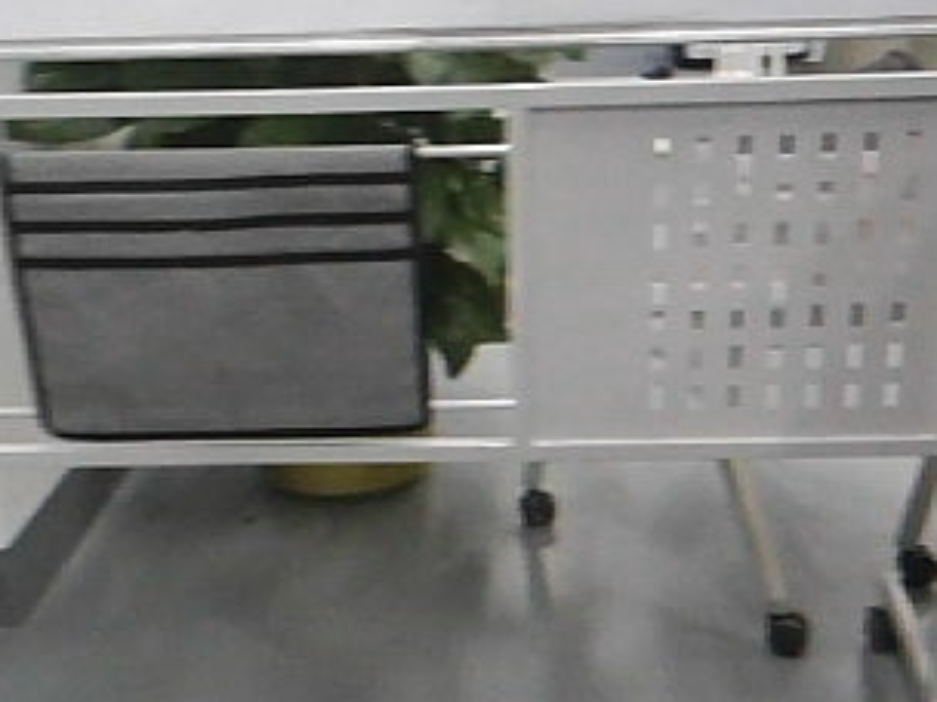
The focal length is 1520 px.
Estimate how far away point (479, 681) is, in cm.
193.8
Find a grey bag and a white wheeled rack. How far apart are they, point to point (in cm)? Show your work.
Grey bag: pixel (204, 290), depth ~ 151.8 cm
White wheeled rack: pixel (753, 260), depth ~ 150.3 cm
Difference across the image ~ 54.4 cm
Depth difference = 151.8 - 150.3 = 1.5 cm
Straight-line distance = sqrt(difference across the image**2 + depth difference**2) = sqrt(54.4**2 + 1.5**2) = 54.4 cm
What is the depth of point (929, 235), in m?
1.486
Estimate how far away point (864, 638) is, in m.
2.019
